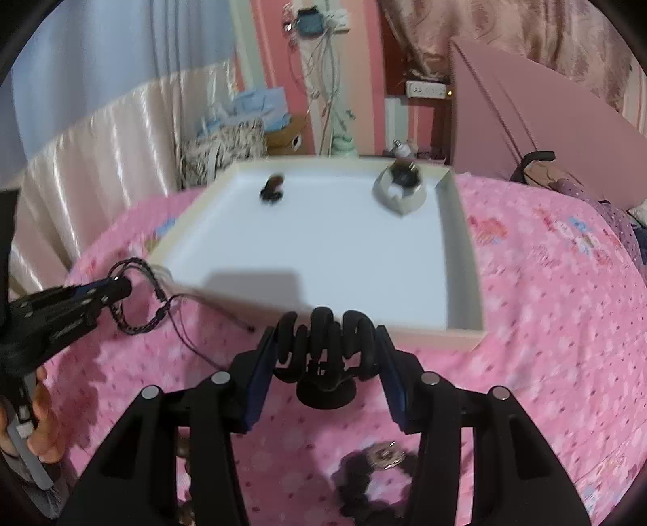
1. how about the spot at pixel 392,65, is it farther than 0.28 m from the camera
Yes
2. If I'm looking through this camera, how far away is the spot at pixel 267,264?
0.250 m
3. From the camera, how far is the spot at pixel 416,423?
0.060 m
4. What's the depth to the spot at pixel 251,324?
0.206 m
5. please estimate depth for the spot at pixel 447,291
0.202 m
6. If you measured from the camera, would the spot at pixel 153,98 or the spot at pixel 475,384 be closer?
The spot at pixel 475,384
